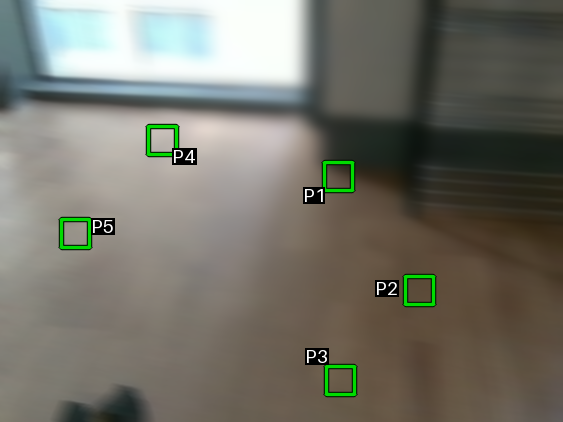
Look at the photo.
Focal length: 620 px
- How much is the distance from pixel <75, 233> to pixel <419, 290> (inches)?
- Approximately 24.9 inches.
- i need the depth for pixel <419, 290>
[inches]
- About 37.7 inches from the camera.
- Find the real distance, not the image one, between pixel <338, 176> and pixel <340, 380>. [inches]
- 25.0 inches or so.
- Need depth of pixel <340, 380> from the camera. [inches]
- 31.0 inches or so.
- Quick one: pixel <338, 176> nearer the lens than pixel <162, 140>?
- yes
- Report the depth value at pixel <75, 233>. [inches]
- Roughly 45.8 inches.
